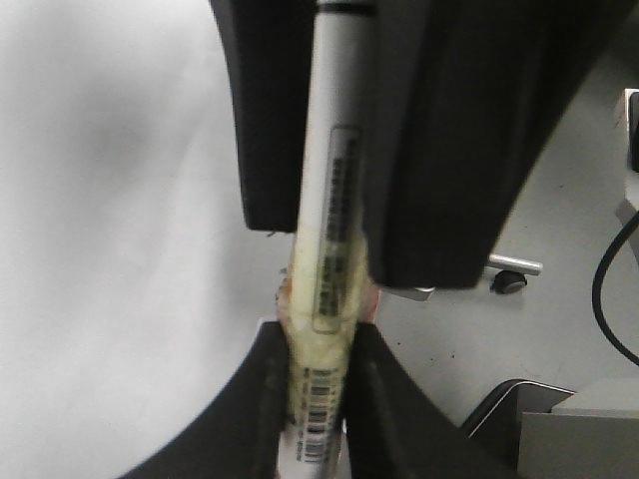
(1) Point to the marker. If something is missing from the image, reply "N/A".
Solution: (334,200)
